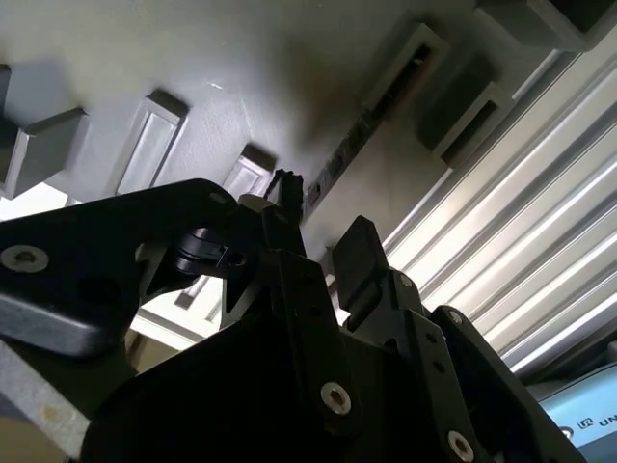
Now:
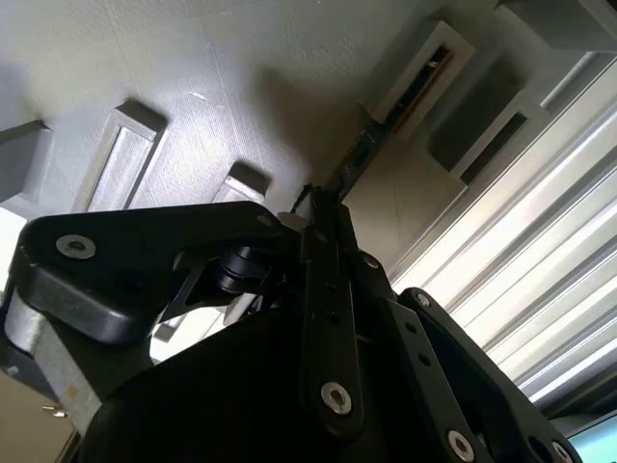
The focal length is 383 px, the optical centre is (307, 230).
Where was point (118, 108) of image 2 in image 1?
[147, 96]
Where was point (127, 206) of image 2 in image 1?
[153, 183]
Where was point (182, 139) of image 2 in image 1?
[201, 124]
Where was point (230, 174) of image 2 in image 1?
[243, 154]
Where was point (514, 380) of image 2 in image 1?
[499, 349]
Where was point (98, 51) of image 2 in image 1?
[131, 48]
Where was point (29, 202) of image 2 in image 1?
[68, 179]
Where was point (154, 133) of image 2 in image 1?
[178, 118]
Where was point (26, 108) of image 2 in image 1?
[70, 97]
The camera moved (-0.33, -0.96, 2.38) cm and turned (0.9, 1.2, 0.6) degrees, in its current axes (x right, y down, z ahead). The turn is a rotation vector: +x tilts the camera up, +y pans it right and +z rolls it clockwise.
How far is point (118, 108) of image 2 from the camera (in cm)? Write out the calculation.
In image 1: (147, 96)
Lens distortion: small
Corrected for the turn = (147, 96) rotated by (-0.9, -1.2, -0.6) degrees = (137, 103)
Disparity in x = 137 - 118 = 19 px
Pixels from centre = 137 - 307 = -170 px
Depth = (focal length * move right - pixels from centre * move ahead) / disparity = (383 * (-0.33) - (-170) * 2.38) / 19 = (-126.39 - (-404.6)) / 19 = 278.21 / 19 = 14.6 cm
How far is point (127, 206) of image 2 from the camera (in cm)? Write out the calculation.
In image 1: (153, 183)
Lens distortion: small
Corrected for the turn = (153, 183) rotated by (-0.9, -1.2, -0.6) degrees = (143, 190)
Disparity in x = 143 - 127 = 16 px
Pixels from centre = 143 - 307 = -164 px
Depth = (focal length * move right - pixels from centre * move ahead) / disparity = (383 * (-0.33) - (-164) * 2.38) / 16 = (-126.39 - (-390.32)) / 16 = 263.93 / 16 = 16.5 cm
